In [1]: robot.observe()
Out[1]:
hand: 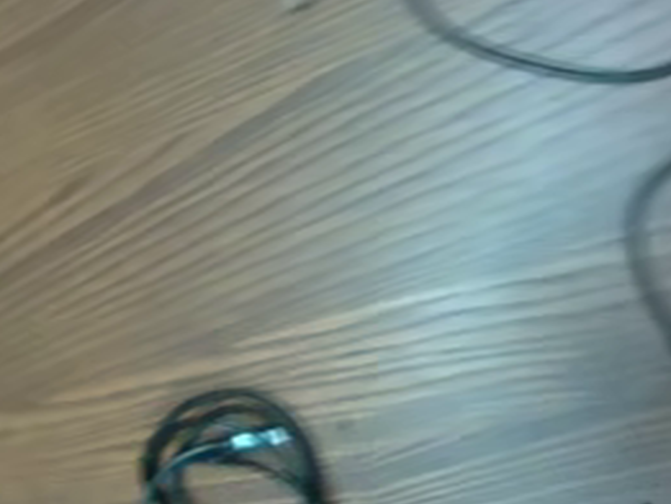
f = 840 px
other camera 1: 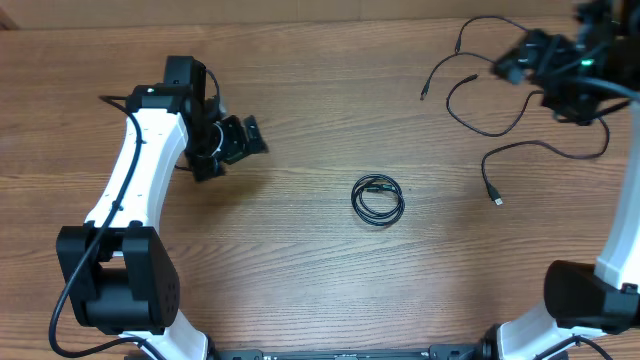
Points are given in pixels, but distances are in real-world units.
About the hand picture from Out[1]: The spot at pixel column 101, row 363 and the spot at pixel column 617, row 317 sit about 279 mm from each other.
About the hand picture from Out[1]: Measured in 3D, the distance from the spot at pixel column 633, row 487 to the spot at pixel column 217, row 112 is 275 mm.
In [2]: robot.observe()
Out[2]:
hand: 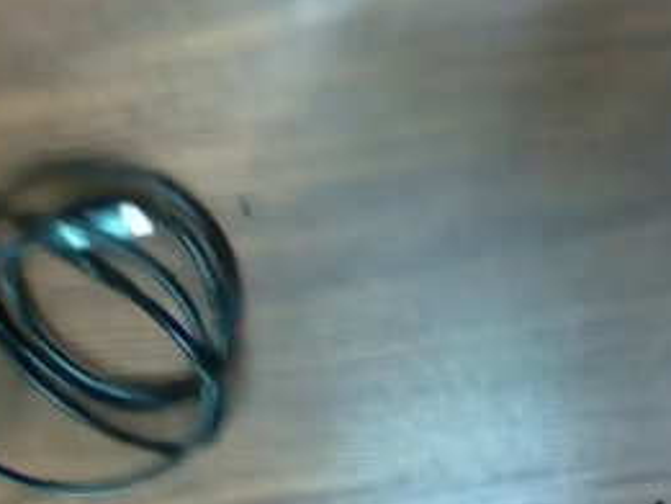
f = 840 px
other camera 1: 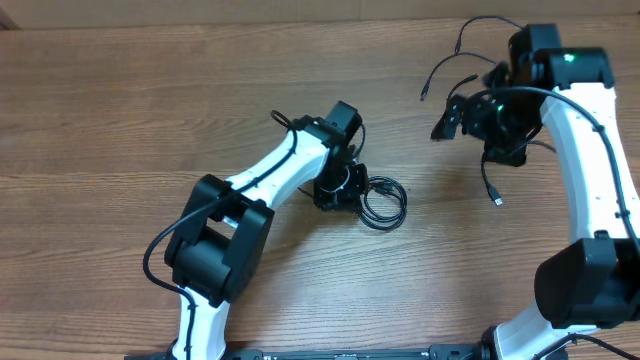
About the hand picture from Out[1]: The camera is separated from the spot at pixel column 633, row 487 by 400 mm.
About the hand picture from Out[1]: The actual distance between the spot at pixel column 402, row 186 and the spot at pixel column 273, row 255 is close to 77 mm.
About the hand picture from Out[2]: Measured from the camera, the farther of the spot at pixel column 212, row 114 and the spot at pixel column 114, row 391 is the spot at pixel column 114, row 391.
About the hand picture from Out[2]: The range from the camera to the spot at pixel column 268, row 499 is 316 mm.
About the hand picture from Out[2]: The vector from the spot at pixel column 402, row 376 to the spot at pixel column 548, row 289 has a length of 56 mm.
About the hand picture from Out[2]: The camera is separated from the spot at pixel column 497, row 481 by 293 mm.
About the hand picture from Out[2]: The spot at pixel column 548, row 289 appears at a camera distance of 262 mm.
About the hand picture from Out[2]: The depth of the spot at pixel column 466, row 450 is 290 mm.
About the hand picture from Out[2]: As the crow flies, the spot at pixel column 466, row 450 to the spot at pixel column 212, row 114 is 141 mm.
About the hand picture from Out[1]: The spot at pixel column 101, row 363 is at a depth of 480 mm.
